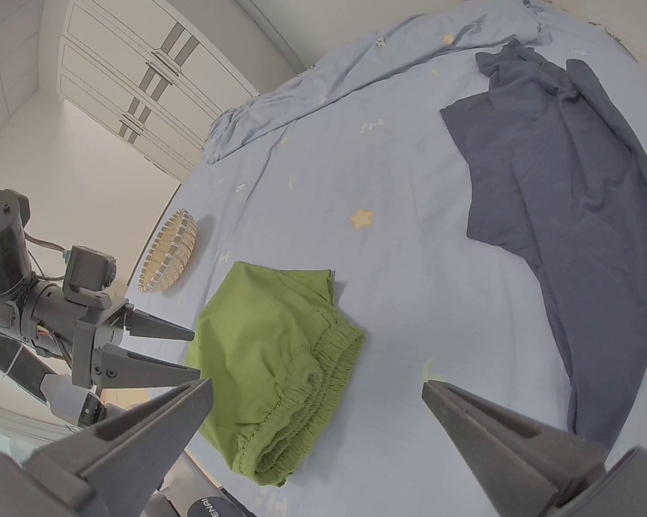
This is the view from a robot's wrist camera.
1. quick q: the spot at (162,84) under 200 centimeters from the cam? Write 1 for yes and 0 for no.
1
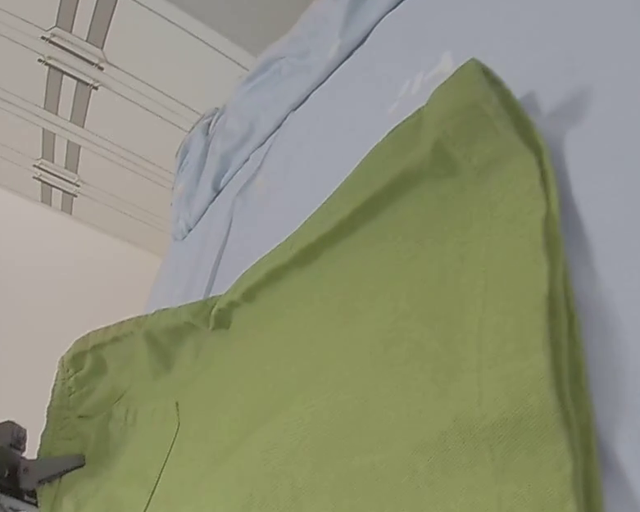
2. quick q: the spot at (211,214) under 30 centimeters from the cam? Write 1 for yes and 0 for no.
0
